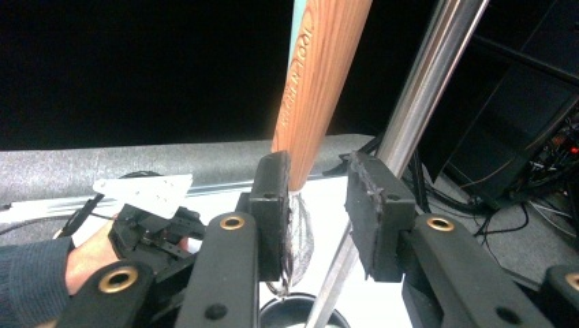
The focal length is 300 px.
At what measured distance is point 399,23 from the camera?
51.25 inches

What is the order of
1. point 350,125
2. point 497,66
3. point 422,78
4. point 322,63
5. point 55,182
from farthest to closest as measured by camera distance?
point 350,125
point 55,182
point 497,66
point 422,78
point 322,63

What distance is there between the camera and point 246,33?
1113 millimetres

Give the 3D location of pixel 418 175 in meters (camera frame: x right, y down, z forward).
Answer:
(0.619, 0.058, 1.415)

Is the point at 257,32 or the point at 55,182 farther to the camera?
the point at 55,182

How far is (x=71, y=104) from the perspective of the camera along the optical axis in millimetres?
1104

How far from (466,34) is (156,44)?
1.130 meters

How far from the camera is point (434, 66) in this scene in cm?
12.8

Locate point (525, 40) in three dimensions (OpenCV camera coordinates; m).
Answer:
(0.814, -0.424, 1.015)

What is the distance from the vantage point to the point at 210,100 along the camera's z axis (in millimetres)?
1265

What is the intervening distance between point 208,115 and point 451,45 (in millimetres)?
1271

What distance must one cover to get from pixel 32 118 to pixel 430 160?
66.00 inches

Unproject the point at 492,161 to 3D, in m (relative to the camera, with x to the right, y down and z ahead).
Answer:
(0.932, -0.007, 1.351)

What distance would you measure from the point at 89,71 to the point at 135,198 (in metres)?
1.027

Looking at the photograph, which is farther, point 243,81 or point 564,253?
point 564,253

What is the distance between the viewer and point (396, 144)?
152 millimetres

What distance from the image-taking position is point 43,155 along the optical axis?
55.14 inches

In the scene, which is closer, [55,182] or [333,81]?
[333,81]

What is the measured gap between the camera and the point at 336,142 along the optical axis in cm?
169.1

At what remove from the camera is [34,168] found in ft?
4.362

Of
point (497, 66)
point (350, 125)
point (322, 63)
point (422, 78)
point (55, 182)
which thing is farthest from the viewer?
point (350, 125)

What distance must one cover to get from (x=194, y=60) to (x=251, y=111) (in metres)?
0.342

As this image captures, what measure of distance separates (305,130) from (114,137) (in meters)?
1.368
